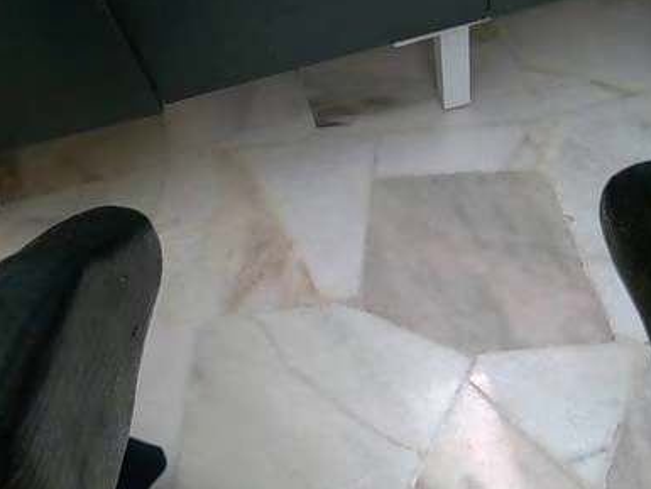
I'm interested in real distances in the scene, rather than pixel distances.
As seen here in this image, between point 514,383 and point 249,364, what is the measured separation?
305mm

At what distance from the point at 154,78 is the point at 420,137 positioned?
0.37m

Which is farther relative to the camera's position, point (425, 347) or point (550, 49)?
point (550, 49)

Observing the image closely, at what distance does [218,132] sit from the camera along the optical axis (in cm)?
100.9

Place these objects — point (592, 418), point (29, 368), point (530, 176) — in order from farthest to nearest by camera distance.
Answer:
point (530, 176) → point (592, 418) → point (29, 368)

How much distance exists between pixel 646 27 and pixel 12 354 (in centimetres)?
105.7

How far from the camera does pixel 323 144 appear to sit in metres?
0.96

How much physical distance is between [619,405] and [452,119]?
0.43 meters

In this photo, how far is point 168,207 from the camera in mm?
954

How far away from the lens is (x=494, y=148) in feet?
2.96

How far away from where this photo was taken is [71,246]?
0.07 meters

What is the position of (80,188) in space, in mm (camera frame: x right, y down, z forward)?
(-360, -82, 1003)

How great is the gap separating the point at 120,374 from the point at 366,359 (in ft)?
2.35

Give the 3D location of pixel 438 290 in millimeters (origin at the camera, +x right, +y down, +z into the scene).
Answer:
(136, 55, 811)

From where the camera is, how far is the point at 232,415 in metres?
0.78

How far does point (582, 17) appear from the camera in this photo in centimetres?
98.8

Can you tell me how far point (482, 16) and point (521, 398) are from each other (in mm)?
407

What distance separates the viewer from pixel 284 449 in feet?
2.46

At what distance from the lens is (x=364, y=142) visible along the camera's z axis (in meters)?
0.95

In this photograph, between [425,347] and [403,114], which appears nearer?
[425,347]

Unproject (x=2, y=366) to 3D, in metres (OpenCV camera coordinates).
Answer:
(-0.029, 0.011, 0.060)

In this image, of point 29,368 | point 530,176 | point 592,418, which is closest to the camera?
point 29,368
